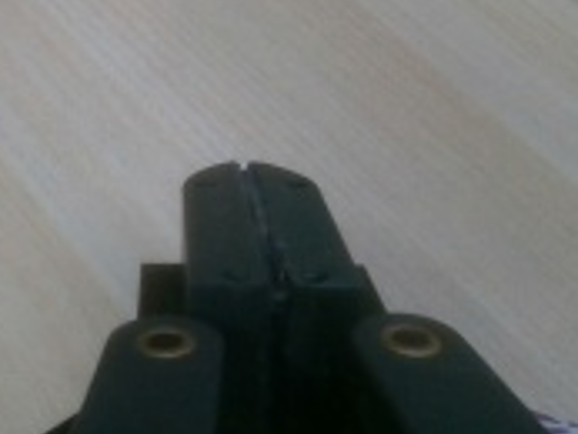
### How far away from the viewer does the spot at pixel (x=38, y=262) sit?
13.5 cm

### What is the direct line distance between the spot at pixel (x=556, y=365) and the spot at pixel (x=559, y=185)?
3.6 cm

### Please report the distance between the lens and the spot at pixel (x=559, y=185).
15.1 cm

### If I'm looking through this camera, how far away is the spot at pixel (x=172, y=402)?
6.2 cm

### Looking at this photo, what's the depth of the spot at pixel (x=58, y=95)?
14.9 cm

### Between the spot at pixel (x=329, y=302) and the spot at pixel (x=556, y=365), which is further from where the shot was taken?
the spot at pixel (x=556, y=365)

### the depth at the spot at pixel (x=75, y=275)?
13.5 cm

